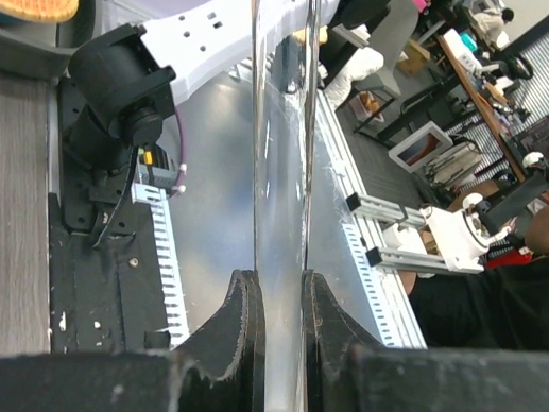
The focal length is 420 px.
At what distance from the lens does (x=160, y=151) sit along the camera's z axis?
0.543 metres

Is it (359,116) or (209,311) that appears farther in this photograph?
(359,116)

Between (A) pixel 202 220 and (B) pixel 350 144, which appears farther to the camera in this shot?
(B) pixel 350 144

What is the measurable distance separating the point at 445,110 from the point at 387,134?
71.3 cm

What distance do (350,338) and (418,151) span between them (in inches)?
146.68

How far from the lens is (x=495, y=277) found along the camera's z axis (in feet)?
3.556

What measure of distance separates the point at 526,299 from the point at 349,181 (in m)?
0.575

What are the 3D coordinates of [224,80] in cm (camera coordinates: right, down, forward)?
(-8.5, -21.6, 73.3)

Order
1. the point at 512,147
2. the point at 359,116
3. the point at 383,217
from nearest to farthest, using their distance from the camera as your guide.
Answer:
the point at 383,217 < the point at 512,147 < the point at 359,116

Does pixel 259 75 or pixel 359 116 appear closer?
pixel 259 75

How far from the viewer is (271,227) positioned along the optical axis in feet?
0.403

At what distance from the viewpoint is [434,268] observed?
0.865 metres

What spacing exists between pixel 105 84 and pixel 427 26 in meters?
4.971

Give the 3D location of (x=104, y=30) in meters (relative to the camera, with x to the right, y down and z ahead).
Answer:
(-0.231, -0.239, 0.587)

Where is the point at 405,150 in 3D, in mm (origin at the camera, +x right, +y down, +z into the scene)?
(1121, -477, 3555)

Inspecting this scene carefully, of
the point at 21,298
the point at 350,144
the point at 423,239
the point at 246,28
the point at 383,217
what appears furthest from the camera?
the point at 350,144

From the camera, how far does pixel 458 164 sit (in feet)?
12.718

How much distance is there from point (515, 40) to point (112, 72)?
4469mm

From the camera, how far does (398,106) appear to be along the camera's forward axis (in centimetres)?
395.8

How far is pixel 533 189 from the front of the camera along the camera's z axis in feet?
2.774

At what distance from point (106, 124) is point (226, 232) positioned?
21.9 centimetres

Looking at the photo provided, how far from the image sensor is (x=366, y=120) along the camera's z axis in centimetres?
325.7

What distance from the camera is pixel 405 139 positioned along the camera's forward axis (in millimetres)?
3524
